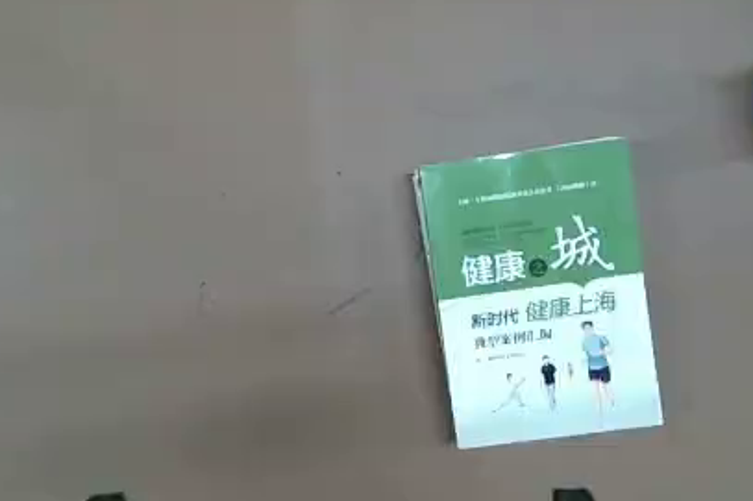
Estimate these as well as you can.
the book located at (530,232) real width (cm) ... 17.2
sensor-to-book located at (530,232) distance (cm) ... 59.3
